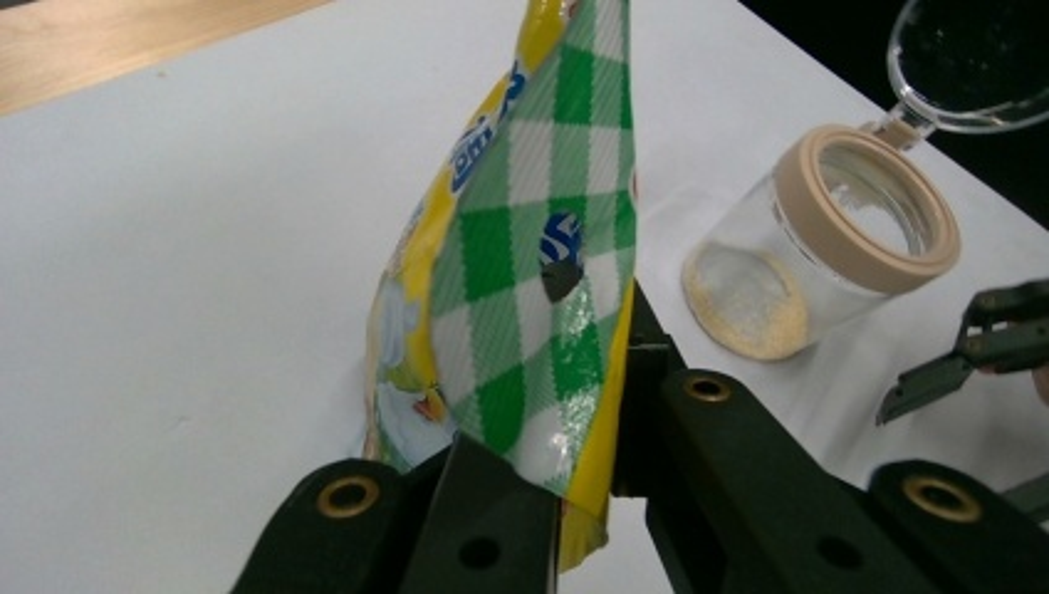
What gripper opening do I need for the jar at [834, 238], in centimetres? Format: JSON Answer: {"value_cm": 7.2}
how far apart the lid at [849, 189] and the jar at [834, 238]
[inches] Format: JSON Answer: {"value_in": 2.6}
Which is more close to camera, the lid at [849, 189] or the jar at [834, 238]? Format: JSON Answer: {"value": "jar"}
